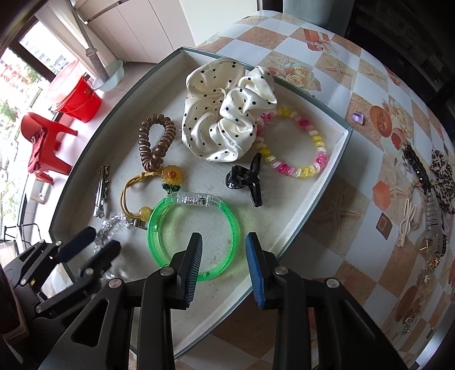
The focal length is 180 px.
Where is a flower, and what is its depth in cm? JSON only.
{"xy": [173, 174], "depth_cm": 14.9}
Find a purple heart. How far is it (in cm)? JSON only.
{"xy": [357, 117], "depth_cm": 14.6}
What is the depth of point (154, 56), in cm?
80.5
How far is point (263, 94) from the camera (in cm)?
11.3
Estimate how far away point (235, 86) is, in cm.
12.8
